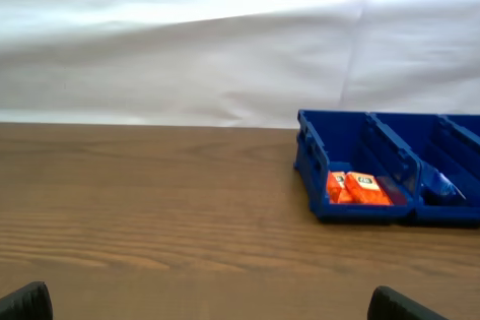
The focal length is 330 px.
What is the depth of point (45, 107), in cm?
60.0
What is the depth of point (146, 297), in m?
0.290
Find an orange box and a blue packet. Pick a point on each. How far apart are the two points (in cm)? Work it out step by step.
Orange box: at (362, 186), depth ~ 38.1 cm
Blue packet: at (440, 193), depth ~ 38.0 cm
Offset in the image plane ~ 9.2 cm
Depth offset = 38.1 - 38.0 = 0.1 cm
Distance = sqrt(offset in the image plane**2 + depth offset**2) = sqrt(9.2**2 + 0.1**2) = 9.2 cm
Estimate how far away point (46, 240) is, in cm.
34.8
